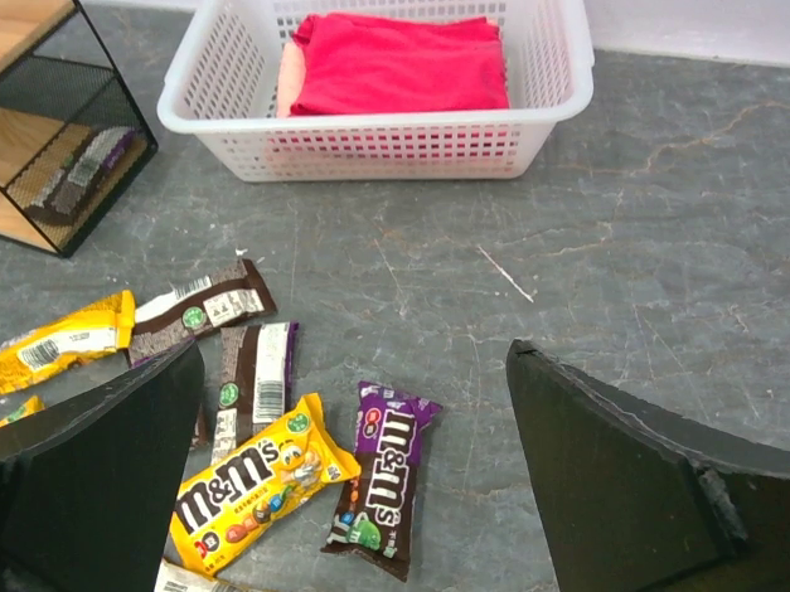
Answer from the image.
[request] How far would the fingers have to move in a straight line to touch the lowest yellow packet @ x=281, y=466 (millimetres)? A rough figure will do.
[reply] approx. 230 mm
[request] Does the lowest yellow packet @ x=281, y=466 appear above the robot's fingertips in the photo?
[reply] no
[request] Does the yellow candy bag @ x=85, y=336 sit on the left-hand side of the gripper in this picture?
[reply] yes
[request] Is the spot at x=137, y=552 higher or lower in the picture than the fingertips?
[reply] lower
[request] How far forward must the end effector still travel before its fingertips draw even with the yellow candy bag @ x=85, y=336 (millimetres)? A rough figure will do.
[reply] approx. 157 mm
